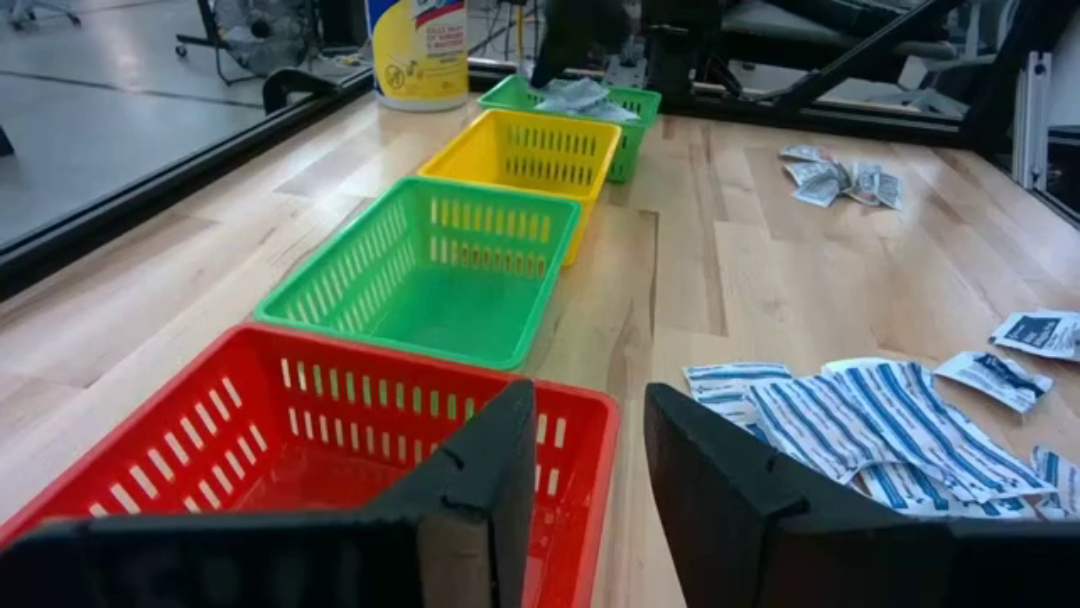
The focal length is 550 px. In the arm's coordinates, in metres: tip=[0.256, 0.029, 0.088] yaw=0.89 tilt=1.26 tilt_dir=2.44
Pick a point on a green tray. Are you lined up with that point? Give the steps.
Green tray: pixel (429, 281)
Going straight down, the gripper lands at: (565, 582)
Offset right in the picture ≈ -0.083 m
Offset up in the picture ≈ 0.236 m
Picture right, in the arm's axes = (cos(yaw), sin(yaw)) = (cos(0.89), sin(0.89)) = (0.629, 0.777)
Picture up, in the arm's axes = (-sin(yaw), cos(yaw)) = (-0.777, 0.629)
Move = offset right * picture right + offset up * picture up = -0.083 * (0.629, 0.777) + 0.236 * (-0.777, 0.629) = (-0.236, 0.084) m
Goal = tip + move = (0.256, 0.029) + (-0.236, 0.084) = (0.020, 0.113) m
Length of the move = sqrt((-0.236)^2 + 0.084^2) = 0.251 m
Lined up (within 0.02 m)? 0.251 >= 0.02, so no
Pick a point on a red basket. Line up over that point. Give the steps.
Red basket: pixel (297, 416)
Going straight down, the gripper lands at: (565, 582)
Offset right in the picture ≈ -0.119 m
Offset up in the picture ≈ 0.095 m
Picture right, in the arm's axes = (cos(yaw), sin(yaw)) = (cos(0.89), sin(0.89)) = (0.629, 0.777)
Picture up, in the arm's axes = (-sin(yaw), cos(yaw)) = (-0.777, 0.629)
Move = offset right * picture right + offset up * picture up = -0.119 * (0.629, 0.777) + 0.095 * (-0.777, 0.629) = (-0.149, -0.033) m
Goal = tip + move = (0.256, 0.029) + (-0.149, -0.033) = (0.107, -0.004) m
Length of the move = sqrt((-0.149)^2 + (-0.033)^2) = 0.153 m
Already lined up (within 0.02 m)? 0.153 >= 0.02, so no
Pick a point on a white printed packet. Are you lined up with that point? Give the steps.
White printed packet: pixel (991, 374)
Going straight down, the gripper lands at: (565, 582)
Offset right in the picture ≈ 0.264 m
Offset up in the picture ≈ 0.157 m
Picture right, in the arm's axes = (cos(yaw), sin(yaw)) = (cos(0.89), sin(0.89)) = (0.629, 0.777)
Picture up, in the arm's axes = (-sin(yaw), cos(yaw)) = (-0.777, 0.629)
Move = offset right * picture right + offset up * picture up = 0.264 * (0.629, 0.777) + 0.157 * (-0.777, 0.629) = (0.044, 0.304) m
Goal = tip + move = (0.256, 0.029) + (0.044, 0.304) = (0.300, 0.333) m
Length of the move = sqrt(0.044^2 + 0.304^2) = 0.307 m
Lined up (within 0.02 m)? 0.307 >= 0.02, so no
